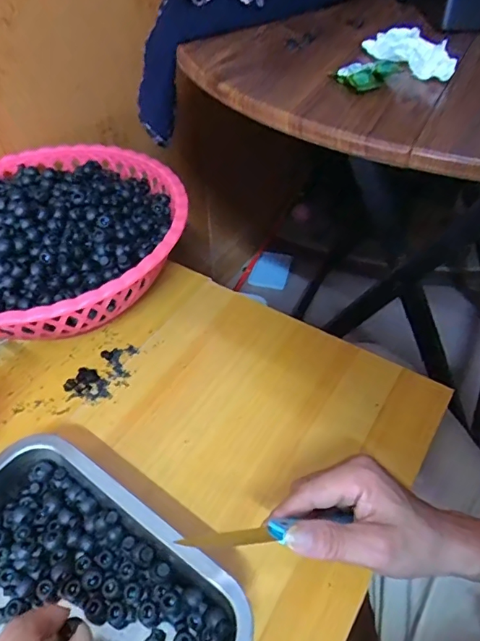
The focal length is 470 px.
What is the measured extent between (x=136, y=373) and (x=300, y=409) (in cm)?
17.2

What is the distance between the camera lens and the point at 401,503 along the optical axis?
31.9cm

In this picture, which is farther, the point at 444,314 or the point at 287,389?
the point at 444,314

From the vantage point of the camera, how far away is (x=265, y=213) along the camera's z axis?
1.247m

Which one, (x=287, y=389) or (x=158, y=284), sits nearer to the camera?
(x=287, y=389)

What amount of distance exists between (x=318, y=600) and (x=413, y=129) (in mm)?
399

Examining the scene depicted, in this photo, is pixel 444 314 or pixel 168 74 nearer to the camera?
pixel 168 74

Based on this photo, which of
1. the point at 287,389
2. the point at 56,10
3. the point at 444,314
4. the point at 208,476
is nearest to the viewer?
the point at 208,476

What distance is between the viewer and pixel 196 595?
0.332 m

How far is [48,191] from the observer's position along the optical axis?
495 millimetres

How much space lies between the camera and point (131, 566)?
357 mm

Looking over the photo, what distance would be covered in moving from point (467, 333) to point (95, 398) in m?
1.016

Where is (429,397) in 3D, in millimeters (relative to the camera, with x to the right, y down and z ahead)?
(188, 77, 472)

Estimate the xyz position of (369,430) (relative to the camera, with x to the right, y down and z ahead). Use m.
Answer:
(0.122, 0.103, 0.445)

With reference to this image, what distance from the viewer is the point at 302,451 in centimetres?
43.1

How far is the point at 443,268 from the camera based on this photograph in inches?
46.05

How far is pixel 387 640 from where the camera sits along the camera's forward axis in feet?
1.490

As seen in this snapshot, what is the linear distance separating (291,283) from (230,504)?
0.894 meters

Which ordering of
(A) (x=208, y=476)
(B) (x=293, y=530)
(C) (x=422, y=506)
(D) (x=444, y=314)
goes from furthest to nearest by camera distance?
(D) (x=444, y=314) > (A) (x=208, y=476) > (C) (x=422, y=506) > (B) (x=293, y=530)

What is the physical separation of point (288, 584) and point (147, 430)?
180 millimetres

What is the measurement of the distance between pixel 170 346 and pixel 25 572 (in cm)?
24.5

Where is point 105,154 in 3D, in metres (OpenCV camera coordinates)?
(-0.171, -0.211, 0.603)

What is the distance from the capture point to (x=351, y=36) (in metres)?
0.482
